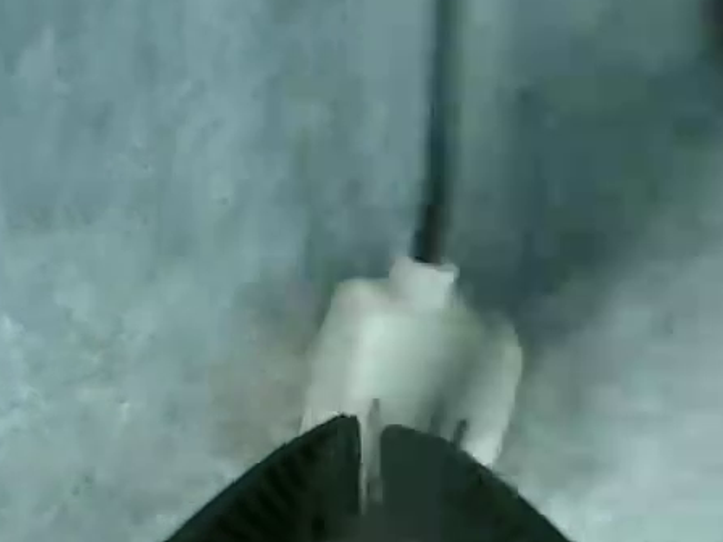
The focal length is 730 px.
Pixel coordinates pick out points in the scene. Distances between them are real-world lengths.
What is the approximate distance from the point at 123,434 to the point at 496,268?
2.37 inches

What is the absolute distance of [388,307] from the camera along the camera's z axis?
4.20 inches

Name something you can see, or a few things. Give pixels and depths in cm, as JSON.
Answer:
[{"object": "white two-prong plug", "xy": [412, 346], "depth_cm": 10.6}]

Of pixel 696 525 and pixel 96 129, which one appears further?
pixel 696 525

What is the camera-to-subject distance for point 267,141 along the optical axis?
0.100 metres

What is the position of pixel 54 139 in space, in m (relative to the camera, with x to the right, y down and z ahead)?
(-0.039, -0.017, 0.099)

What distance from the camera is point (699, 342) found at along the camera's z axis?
0.360 feet

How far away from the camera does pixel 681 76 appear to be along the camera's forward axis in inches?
3.91

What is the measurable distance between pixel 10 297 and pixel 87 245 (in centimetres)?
1.3

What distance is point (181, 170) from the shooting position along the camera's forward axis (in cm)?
10.1

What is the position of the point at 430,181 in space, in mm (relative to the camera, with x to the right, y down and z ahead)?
(10, -13, 102)

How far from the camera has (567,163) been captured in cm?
10.2

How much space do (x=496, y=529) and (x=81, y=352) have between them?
0.207 ft

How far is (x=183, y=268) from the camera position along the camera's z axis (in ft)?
0.342

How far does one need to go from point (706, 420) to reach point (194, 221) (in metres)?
0.085

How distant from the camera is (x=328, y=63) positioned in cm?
9.8

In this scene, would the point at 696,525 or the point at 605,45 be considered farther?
the point at 696,525
